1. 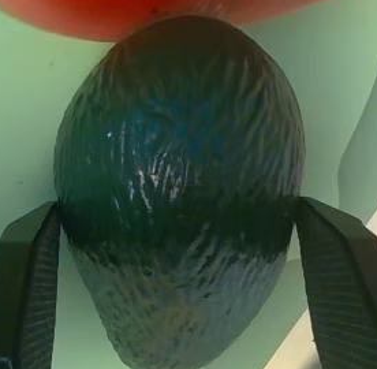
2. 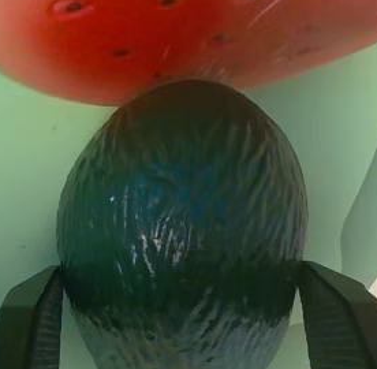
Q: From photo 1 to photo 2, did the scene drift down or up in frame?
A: Down
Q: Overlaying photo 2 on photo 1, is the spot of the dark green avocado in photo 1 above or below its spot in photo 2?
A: Above
